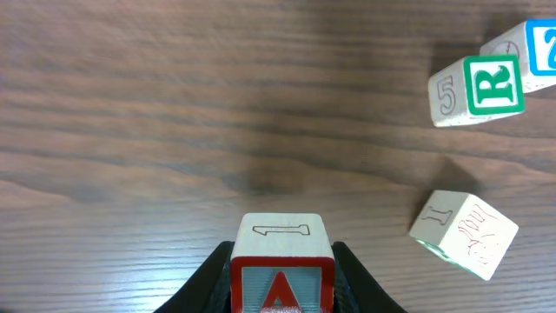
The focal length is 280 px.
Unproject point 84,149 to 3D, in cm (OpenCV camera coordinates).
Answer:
(-10.5, -0.4, 15.1)

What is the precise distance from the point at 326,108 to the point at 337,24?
51 millimetres

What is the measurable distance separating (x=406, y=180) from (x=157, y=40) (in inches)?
6.39

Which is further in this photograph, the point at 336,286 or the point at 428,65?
the point at 428,65

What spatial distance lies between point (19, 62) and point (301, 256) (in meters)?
0.182

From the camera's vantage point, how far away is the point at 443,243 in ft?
0.430

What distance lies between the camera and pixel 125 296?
148 mm

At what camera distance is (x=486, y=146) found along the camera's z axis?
0.167 meters

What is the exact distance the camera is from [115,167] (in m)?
0.152

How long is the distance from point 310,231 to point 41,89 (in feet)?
0.536

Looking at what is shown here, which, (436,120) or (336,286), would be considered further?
(436,120)

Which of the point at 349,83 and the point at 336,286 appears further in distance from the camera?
the point at 349,83

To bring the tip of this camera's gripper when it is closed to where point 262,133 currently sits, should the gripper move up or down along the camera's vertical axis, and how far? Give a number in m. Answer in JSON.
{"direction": "up", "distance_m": 0.047}

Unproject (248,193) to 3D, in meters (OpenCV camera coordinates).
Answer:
(-0.017, 0.020, 0.156)

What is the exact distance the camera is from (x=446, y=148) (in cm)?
16.6

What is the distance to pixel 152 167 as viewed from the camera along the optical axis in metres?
0.153

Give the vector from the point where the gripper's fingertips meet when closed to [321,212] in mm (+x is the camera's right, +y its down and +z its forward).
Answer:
(24, -2, 63)

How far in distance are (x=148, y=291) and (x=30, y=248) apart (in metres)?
0.065

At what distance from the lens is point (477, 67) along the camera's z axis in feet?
0.451

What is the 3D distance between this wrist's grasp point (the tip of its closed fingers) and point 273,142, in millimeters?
76

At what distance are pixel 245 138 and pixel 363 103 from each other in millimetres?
71

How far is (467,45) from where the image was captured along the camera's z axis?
6.73 inches

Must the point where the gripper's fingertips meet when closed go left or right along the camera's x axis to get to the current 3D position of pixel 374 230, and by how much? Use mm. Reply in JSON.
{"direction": "right", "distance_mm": 55}

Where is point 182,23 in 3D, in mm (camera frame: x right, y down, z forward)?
(-55, -75, 160)

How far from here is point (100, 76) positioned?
0.506 feet
